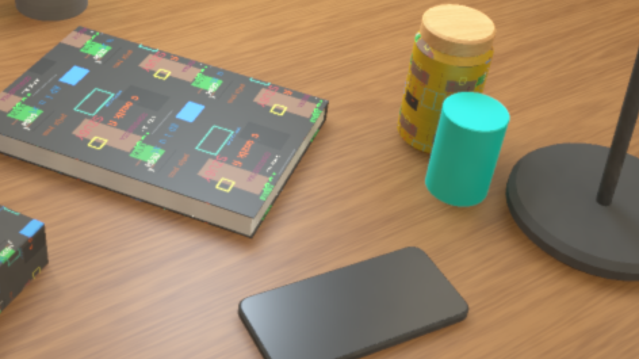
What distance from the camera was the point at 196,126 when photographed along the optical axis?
708mm

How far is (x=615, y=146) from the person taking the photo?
0.639 metres

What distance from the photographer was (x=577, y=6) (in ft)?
3.195

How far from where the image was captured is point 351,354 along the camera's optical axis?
570mm

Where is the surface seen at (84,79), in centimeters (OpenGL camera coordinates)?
(-19.0, 8.1, -73.8)

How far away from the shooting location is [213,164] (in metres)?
0.675

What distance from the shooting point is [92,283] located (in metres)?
0.600

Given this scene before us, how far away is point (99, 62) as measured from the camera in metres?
0.758

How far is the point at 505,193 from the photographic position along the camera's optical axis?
71.1 centimetres

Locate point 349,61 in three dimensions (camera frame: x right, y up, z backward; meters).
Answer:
(0.028, 0.108, -0.841)

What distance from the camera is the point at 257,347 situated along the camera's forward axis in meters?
0.572

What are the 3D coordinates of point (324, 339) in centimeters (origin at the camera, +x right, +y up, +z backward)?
(0.3, -10.0, -57.6)
